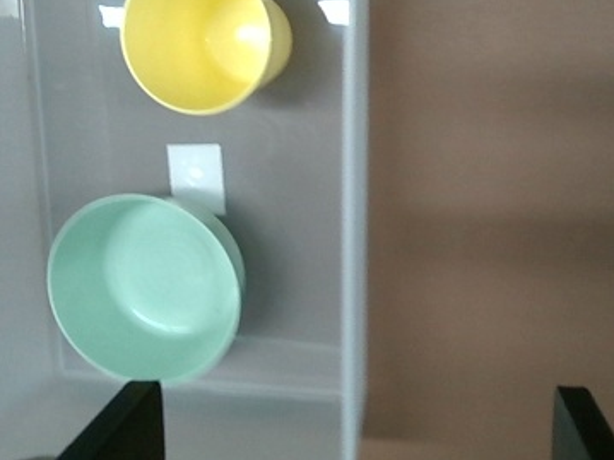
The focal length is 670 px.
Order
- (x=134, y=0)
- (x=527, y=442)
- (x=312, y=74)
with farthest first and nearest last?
(x=527, y=442) → (x=312, y=74) → (x=134, y=0)

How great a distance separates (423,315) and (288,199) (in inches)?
4.51

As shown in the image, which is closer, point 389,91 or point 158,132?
point 389,91

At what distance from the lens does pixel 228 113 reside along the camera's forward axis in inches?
16.72

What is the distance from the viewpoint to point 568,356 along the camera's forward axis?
41.2cm

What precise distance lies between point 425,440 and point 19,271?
0.950 feet

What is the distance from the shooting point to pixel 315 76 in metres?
0.405

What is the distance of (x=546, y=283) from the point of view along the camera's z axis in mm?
403

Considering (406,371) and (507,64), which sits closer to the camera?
(507,64)

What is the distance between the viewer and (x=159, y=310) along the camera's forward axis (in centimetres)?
46.9

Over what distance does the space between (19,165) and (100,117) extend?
0.060 m

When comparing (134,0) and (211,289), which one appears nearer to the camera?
(134,0)

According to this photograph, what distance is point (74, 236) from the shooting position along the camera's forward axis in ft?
1.427

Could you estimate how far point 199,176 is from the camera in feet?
1.445

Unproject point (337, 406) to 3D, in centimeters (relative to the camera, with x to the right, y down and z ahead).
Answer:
(2.2, 11.6, 45.3)

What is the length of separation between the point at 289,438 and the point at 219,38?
0.250m

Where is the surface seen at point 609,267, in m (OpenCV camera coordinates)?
(0.186, 0.024, 0.391)

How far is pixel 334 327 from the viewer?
445 mm

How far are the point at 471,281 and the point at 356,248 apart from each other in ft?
0.310

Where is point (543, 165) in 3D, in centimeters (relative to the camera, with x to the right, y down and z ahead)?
(14.2, -3.9, 38.5)

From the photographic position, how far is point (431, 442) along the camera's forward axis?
0.450 m

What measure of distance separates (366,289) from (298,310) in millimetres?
49

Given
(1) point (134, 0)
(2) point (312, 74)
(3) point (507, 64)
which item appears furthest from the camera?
(2) point (312, 74)
